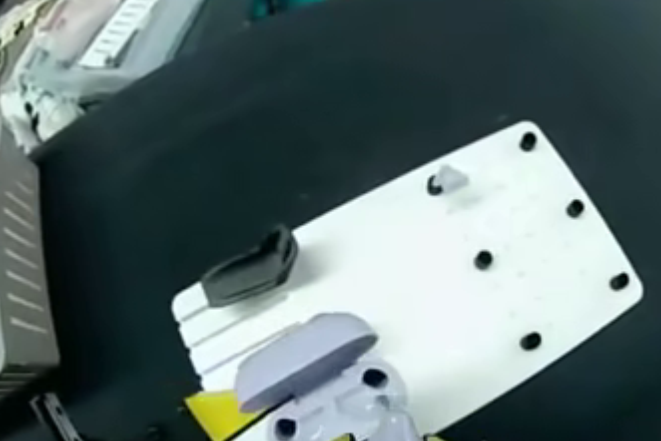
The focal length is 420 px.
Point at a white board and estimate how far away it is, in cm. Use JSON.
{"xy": [388, 258], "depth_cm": 27.2}
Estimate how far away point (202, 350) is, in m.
0.259
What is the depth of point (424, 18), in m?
0.337
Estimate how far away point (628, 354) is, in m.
0.263
